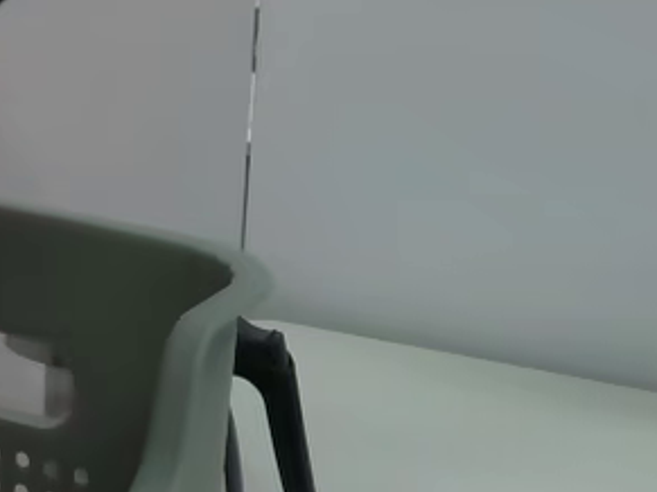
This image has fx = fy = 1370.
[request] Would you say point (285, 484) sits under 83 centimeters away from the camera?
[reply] Yep
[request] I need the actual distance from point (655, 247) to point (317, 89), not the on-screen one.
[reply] 244 millimeters
